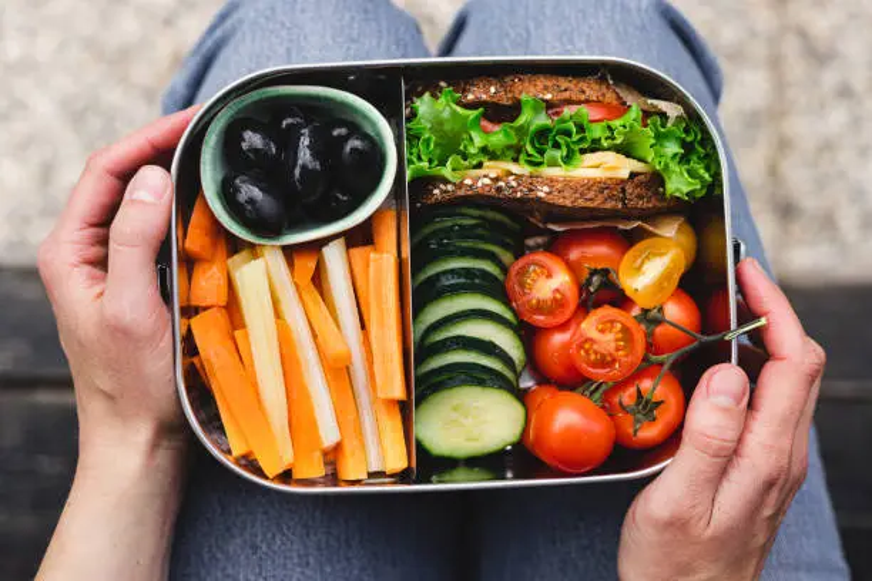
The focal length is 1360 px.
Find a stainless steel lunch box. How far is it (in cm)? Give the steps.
Position in the image: (393, 113)
Opposite edges: (180, 395), (701, 108)
Size in pixels = sqrt((701 - 180)^2 + (395 - 108)^2) = 595 px
Real size ≈ 22.5 cm
Depth = focal length * real size / size in pixels = 1360 * 22.5 / 595 = 51.4 cm
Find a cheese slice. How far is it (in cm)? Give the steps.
Position in the image: (582, 171)
Opposite edges: (463, 174), (650, 165)
Size in pixels = sqrt((650 - 463)^2 + (174 - 165)^2) = 187 px
Real size ≈ 7.1 cm
Depth = focal length * real size / size in pixels = 1360 * 7.1 / 187 = 51.6 cm
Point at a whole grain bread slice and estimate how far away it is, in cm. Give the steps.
Position in the image: (554, 197)
Opposite edges: (409, 191), (683, 202)
Size in pixels = sqrt((683 - 409)^2 + (202 - 191)^2) = 274 px
Real size ≈ 10.4 cm
Depth = focal length * real size / size in pixels = 1360 * 10.4 / 274 = 51.6 cm
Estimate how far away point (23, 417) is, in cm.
67.2
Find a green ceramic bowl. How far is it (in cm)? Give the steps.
Position in the image: (302, 100)
Opposite edges: (200, 174), (392, 138)
Size in pixels = sqrt((392 - 200)^2 + (174 - 138)^2) = 195 px
Real size ≈ 7.3 cm
Depth = focal length * real size / size in pixels = 1360 * 7.3 / 195 = 50.9 cm
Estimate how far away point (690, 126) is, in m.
0.515
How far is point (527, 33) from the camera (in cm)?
59.1
